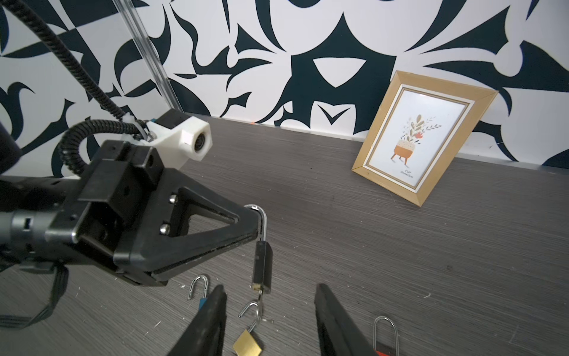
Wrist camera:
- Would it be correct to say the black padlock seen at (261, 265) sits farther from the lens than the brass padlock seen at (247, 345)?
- No.
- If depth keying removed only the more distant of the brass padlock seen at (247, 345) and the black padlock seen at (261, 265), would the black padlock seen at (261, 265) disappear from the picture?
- No.
